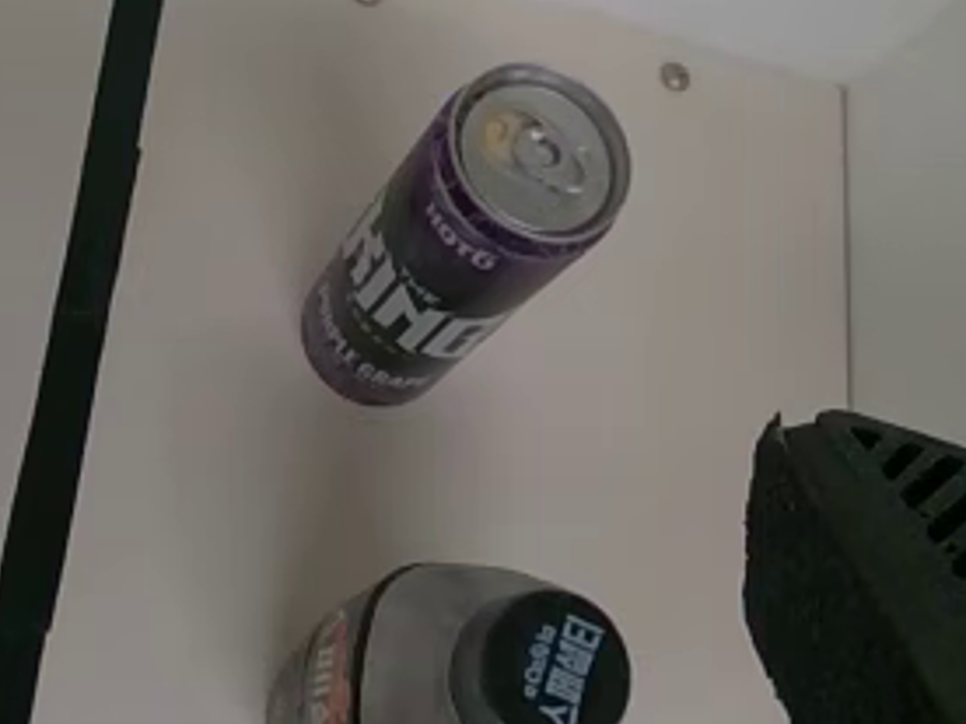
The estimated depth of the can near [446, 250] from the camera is 15in.
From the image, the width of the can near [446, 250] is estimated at 2in.
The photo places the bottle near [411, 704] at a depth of 13in.
